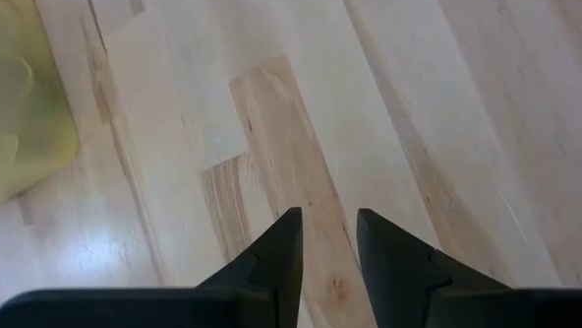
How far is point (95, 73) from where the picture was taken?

about 9.9 inches

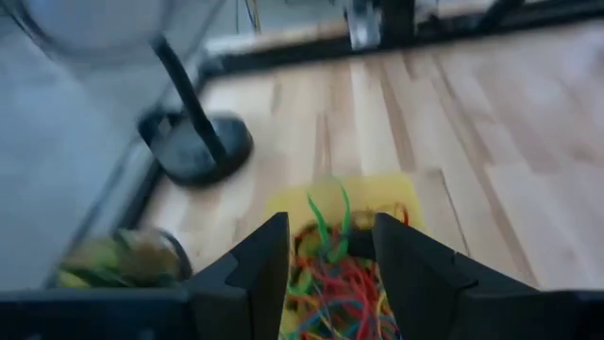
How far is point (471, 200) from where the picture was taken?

about 12.1 inches

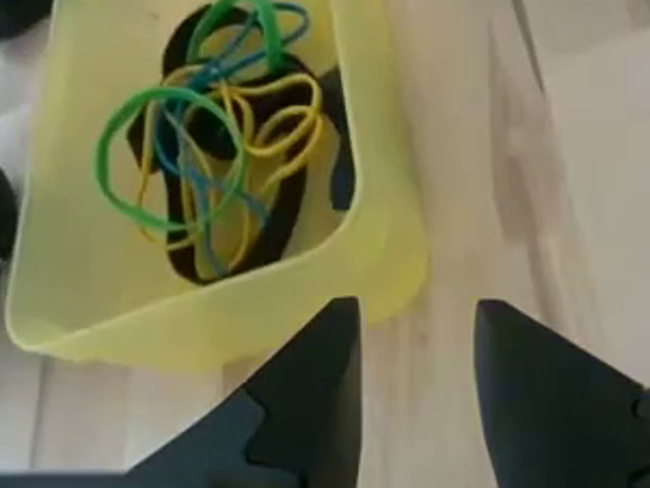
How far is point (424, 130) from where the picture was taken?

about 9.9 inches

